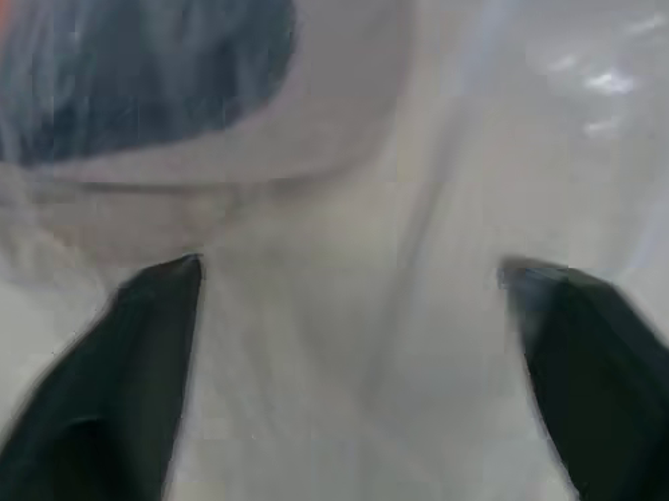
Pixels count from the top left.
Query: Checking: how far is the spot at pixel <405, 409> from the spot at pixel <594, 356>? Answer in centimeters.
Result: Looks like 9.4 cm.
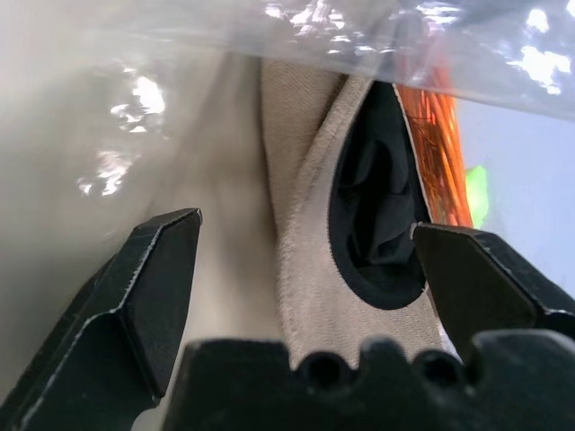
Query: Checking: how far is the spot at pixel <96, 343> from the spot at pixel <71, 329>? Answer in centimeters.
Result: Looks like 0.4 cm.
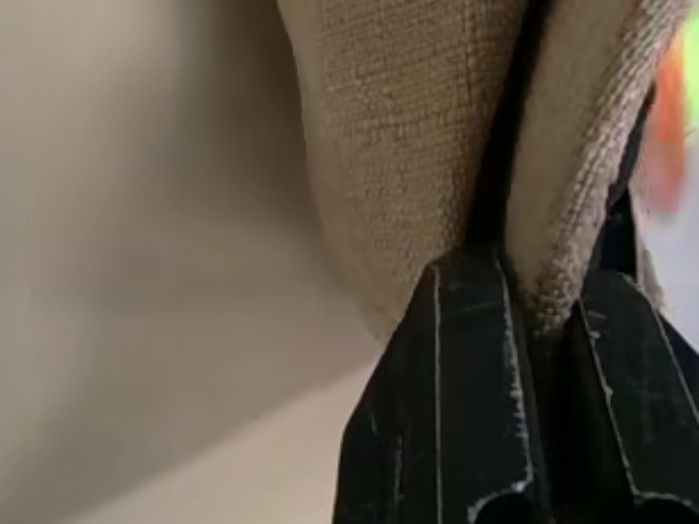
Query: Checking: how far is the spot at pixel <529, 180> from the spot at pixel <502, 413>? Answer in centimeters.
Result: Looks like 2.7 cm.
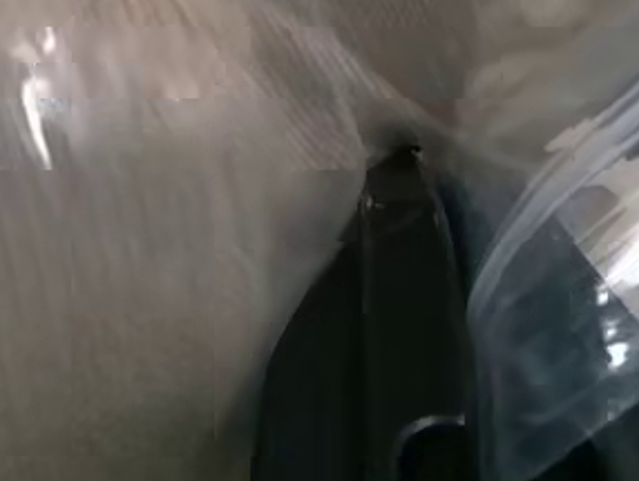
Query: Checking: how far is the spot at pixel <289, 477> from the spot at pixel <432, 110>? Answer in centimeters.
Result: Looks like 4.3 cm.
